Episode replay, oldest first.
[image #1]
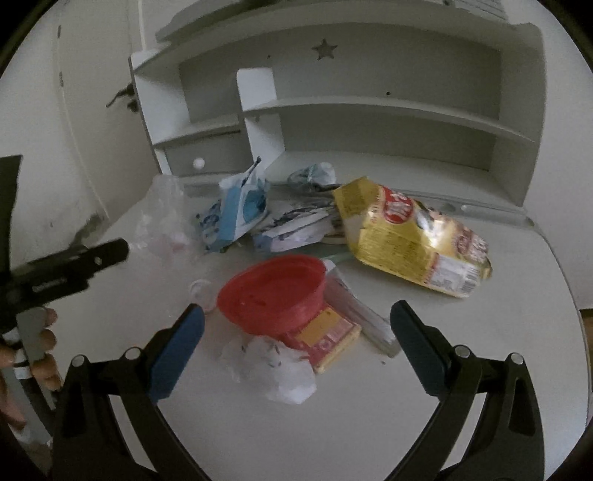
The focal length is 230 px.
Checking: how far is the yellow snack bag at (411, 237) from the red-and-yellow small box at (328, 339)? I get 4.2 inches.
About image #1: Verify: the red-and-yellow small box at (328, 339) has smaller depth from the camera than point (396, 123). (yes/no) Yes.
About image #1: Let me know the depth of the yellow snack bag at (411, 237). That's 6.8 inches.
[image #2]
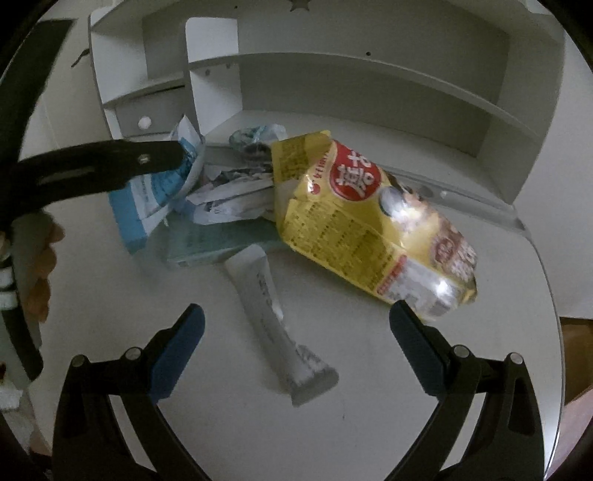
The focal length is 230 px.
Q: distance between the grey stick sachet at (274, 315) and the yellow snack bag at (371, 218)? Roughly 3.2 inches in a straight line.
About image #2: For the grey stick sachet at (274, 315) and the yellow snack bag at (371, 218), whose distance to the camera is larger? The more distant is the grey stick sachet.
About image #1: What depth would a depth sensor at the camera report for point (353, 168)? I'd estimate 15.9 inches.
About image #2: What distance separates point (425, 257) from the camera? 4.6 inches.
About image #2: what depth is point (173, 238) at The camera is 6.4 inches from point (173, 238).
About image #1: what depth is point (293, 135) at 18.1 inches or so.
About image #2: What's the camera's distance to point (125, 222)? It's roughly 4.8 inches from the lens.
